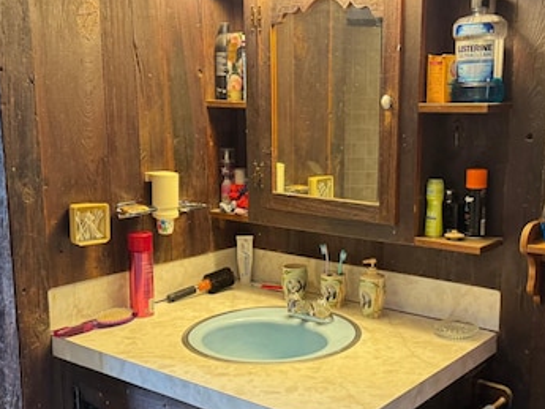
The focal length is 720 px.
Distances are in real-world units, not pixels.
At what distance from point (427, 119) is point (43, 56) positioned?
0.95 metres

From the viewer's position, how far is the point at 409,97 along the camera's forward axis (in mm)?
1770

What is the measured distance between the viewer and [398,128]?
1.80 metres

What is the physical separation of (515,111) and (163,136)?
3.24ft

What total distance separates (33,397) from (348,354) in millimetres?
825

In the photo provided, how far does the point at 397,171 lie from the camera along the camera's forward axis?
5.95 feet

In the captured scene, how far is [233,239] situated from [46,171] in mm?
713

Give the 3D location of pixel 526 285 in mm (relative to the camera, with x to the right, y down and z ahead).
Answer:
(629, 198, 1731)

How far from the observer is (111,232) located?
204 cm

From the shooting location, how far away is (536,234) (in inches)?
65.1

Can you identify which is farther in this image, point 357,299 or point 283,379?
point 357,299

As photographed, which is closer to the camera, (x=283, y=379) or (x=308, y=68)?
(x=283, y=379)

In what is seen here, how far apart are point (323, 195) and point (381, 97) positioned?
328mm

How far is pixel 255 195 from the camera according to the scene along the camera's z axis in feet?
7.00

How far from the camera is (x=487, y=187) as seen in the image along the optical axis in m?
1.81

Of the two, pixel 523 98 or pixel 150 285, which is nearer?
pixel 523 98

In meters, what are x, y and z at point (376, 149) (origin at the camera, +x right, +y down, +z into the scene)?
(0.27, -0.14, 1.85)

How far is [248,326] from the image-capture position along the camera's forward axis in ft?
6.68

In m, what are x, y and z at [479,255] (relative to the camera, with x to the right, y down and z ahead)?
(0.54, 0.13, 1.84)

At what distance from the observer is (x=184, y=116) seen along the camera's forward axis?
2185 mm

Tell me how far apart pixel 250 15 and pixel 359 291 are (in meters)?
0.83
